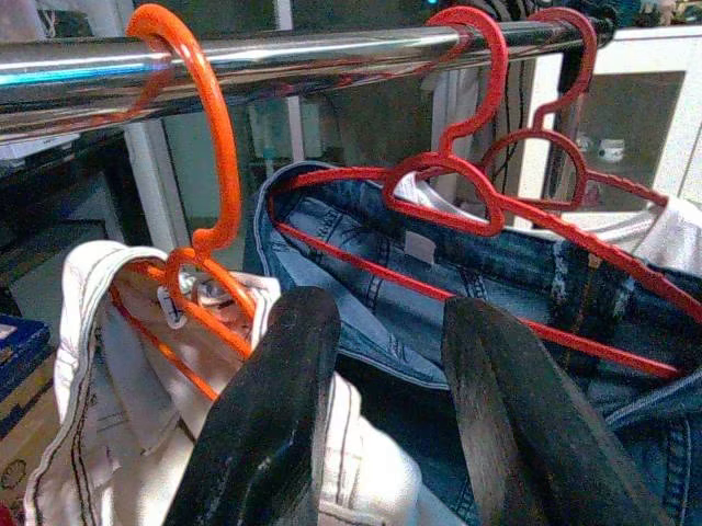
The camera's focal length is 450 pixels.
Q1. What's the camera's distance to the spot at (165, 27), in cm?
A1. 11.1

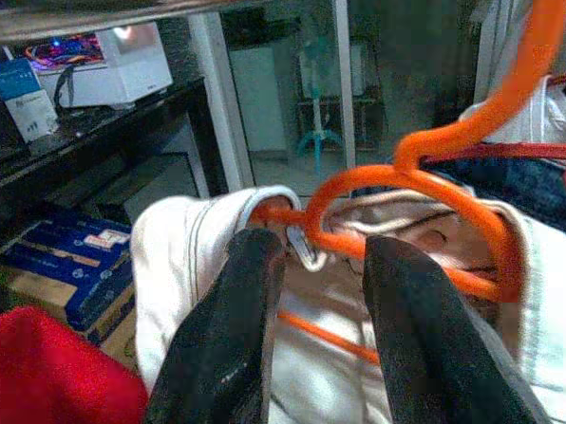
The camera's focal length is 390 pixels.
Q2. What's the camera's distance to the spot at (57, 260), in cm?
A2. 76.5

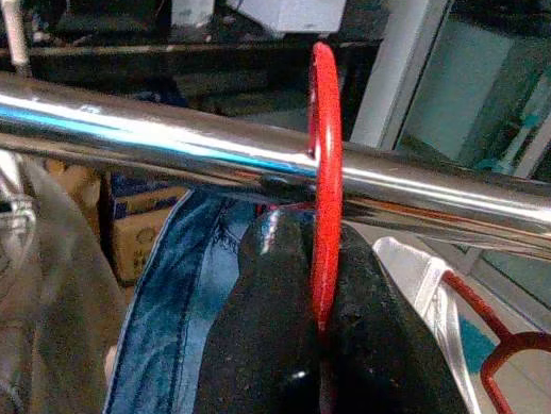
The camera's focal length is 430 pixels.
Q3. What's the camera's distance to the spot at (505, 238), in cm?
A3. 11.3

